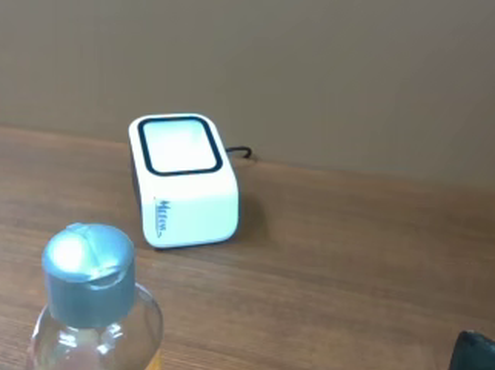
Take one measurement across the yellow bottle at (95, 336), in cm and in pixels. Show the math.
Physical size: about 4.7 cm
Endpoints: (33, 336), (160, 336)
Apparent size = 160 - 33 = 127 px
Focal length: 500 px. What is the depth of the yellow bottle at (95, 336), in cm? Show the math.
Depth = focal length * physical size / apparent size = 500 * 4.7 / 127 = 18.5 cm
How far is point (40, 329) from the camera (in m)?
0.181
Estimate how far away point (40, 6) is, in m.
0.630
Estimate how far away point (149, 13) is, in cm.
59.9
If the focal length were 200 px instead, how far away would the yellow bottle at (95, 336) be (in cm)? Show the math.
Depth = focal length * physical size / apparent size = 200 * 4.7 / 127 = 7.4 cm
